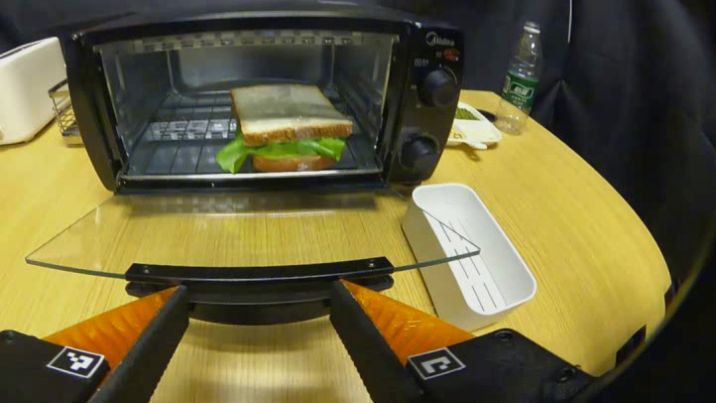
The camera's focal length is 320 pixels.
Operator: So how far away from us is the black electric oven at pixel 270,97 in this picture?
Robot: about 0.309 m
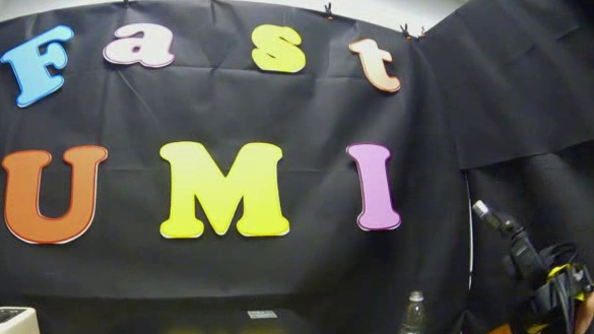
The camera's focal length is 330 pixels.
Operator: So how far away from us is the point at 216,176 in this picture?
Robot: about 0.853 m
